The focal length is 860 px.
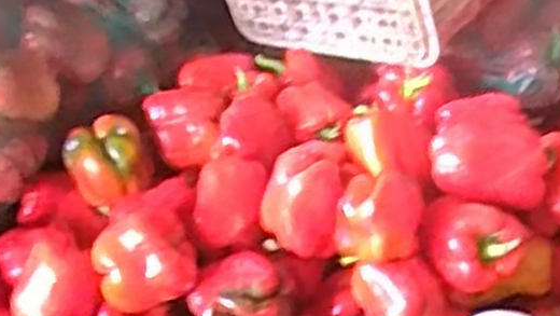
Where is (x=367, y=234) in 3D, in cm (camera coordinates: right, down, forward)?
(8.6, 7.5, 83.9)

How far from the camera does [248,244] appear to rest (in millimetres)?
954

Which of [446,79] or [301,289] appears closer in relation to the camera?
[301,289]

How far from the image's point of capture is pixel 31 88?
104.5 cm

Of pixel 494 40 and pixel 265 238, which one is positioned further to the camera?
pixel 494 40

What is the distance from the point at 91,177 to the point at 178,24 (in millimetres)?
247

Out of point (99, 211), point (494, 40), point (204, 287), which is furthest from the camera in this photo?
point (494, 40)

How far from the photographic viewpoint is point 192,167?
3.486 feet

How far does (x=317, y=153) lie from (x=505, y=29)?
0.38 metres

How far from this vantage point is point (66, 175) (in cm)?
104.0

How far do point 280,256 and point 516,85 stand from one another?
0.39 meters

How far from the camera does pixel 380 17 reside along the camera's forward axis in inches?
40.77

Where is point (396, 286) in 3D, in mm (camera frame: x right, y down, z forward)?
(117, 129, 857)

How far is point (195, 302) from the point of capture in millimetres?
903

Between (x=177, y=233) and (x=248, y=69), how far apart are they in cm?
31.3

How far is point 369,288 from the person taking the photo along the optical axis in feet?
2.92

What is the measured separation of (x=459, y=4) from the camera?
1.06 meters

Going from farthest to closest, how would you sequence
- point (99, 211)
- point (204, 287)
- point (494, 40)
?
1. point (494, 40)
2. point (99, 211)
3. point (204, 287)

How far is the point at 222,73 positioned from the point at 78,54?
7.34 inches

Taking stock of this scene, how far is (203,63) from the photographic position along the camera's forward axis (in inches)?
45.41

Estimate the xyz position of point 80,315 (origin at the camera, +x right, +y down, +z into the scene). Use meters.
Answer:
(-0.211, 0.166, 0.903)

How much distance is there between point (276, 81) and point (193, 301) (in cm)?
33.8
